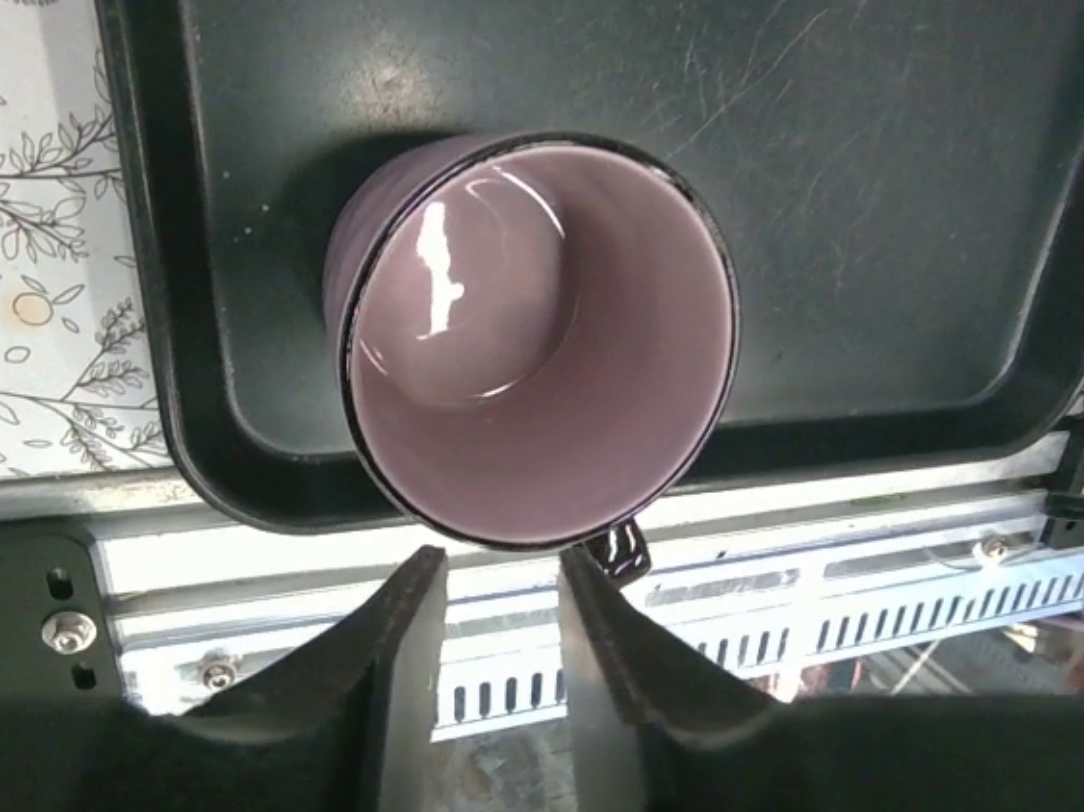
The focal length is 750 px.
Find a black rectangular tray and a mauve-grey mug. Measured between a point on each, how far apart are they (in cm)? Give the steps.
Black rectangular tray: pixel (859, 231), depth ~ 26.6 cm
Mauve-grey mug: pixel (542, 366), depth ~ 24.1 cm
Gap in the image plane ~ 12.6 cm
Depth gap = 26.6 - 24.1 = 2.5 cm
Distance = sqrt(gap in the image plane**2 + depth gap**2) = sqrt(12.6**2 + 2.5**2) = 12.8 cm
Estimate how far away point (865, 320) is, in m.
0.282
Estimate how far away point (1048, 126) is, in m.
0.271
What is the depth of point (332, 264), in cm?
19.1
